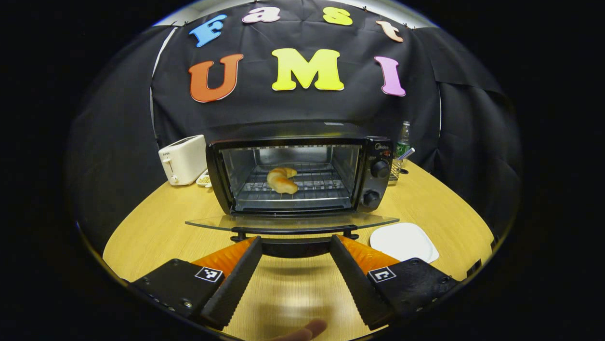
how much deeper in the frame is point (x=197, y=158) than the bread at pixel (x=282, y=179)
0.154 m
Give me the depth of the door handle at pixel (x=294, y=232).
0.138 m
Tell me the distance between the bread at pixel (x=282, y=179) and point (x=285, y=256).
0.191 m
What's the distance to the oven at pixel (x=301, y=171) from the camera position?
0.413 m
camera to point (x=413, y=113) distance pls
0.614 m
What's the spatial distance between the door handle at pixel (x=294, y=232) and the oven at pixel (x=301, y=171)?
0.282 m
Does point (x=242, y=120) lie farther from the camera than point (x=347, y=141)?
yes
